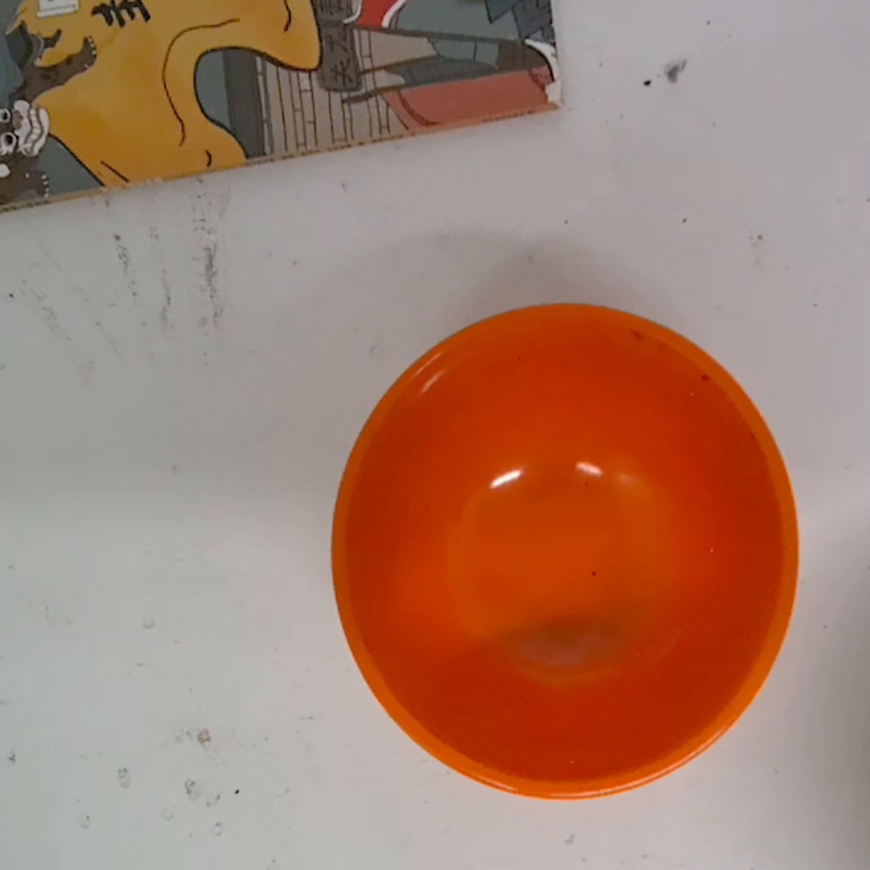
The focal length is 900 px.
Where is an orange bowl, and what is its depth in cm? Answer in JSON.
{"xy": [565, 529], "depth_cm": 25.9}
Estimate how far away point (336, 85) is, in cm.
28.9
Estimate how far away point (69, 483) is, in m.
0.29
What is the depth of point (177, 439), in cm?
28.6
